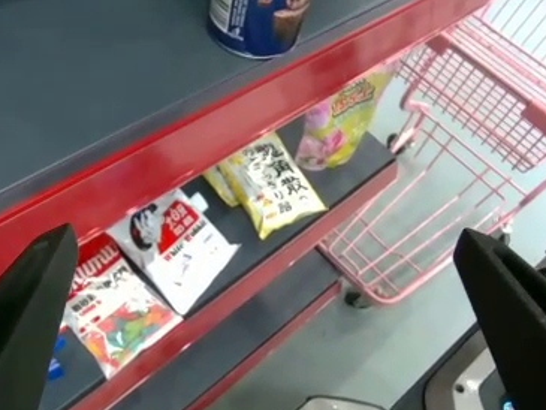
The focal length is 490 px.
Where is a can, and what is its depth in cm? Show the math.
Position in the image: (255, 20)
Edges: (208, 23), (301, 23)
Apparent size = 301 - 208 = 93 px
Physical size ~ 6.1 cm
Depth = focal length * physical size / apparent size = 490 * 6.1 / 93 = 32.1 cm
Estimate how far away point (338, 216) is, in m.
0.840
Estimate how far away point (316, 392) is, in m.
1.238
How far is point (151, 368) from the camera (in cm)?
67.4
